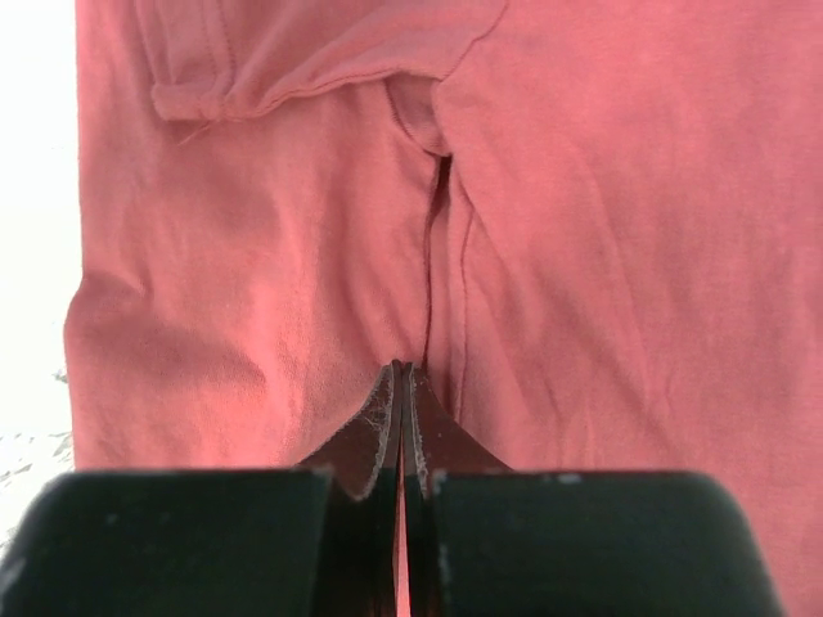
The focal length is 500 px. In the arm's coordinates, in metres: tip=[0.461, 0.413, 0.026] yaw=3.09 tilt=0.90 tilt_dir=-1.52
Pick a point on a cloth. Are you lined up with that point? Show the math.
Cloth: at (549, 202)
Where the gripper would land, going straight down: (402, 379)
Offset right in the picture ≈ 0.042 m
Offset up in the picture ≈ 0.049 m
Picture right, in the arm's axes = (cos(yaw), sin(yaw)) = (cos(3.09), sin(3.09)) = (-0.999, 0.052)
Picture up, in the arm's axes = (-sin(yaw), cos(yaw)) = (-0.052, -0.999)
Move = offset right * picture right + offset up * picture up = 0.042 * (-0.999, 0.052) + 0.049 * (-0.052, -0.999) = (-0.045, -0.047) m
Target = tip + move = (0.461, 0.413) + (-0.045, -0.047) = (0.416, 0.366) m
Distance to move = sqrt((-0.045)^2 + (-0.047)^2) = 0.065 m
Lined up (within 0.02 m)? 0.065 >= 0.02, so no
